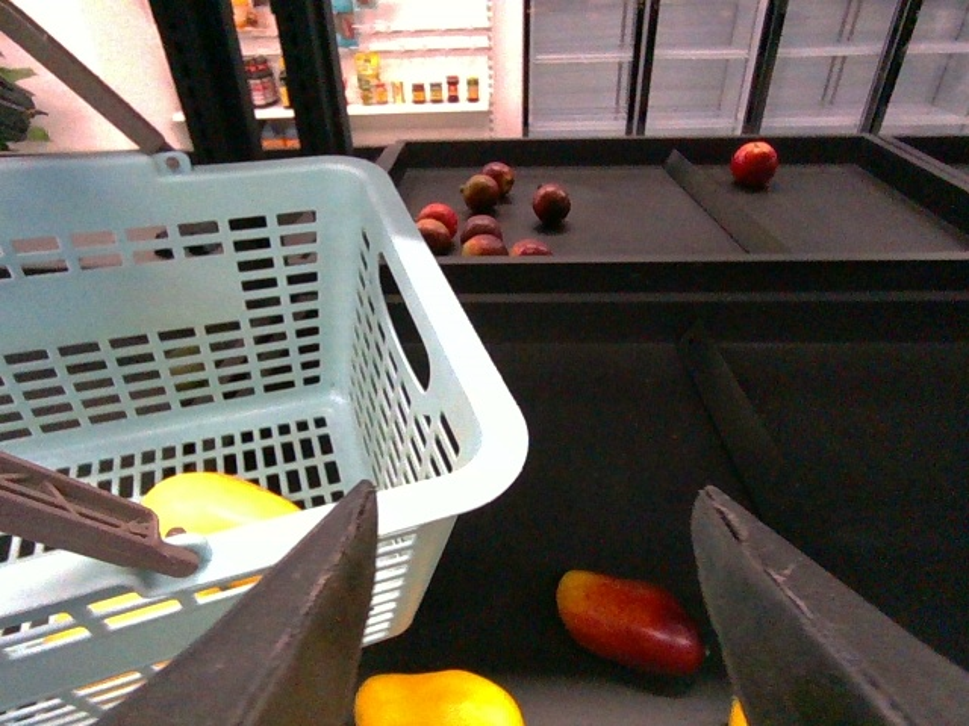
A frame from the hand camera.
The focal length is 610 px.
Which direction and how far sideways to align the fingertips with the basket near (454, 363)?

0.8 in to the left

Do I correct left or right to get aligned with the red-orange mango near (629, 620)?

right

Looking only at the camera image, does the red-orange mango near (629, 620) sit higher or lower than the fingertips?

lower

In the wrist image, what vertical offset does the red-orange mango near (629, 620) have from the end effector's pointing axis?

12.4 in down

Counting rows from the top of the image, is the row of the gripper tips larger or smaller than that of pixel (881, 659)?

smaller

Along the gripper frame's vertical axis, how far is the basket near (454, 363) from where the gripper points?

2.3 in down

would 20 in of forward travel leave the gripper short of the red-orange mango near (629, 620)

nope

